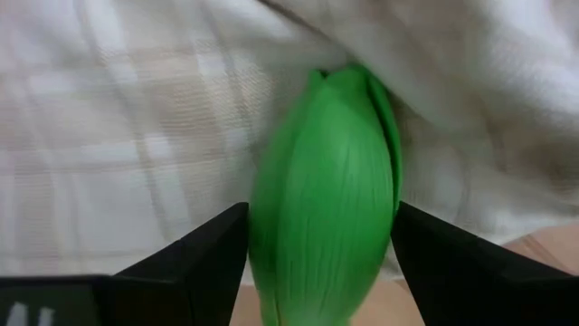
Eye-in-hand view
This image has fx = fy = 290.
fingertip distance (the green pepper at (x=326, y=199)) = 3 cm
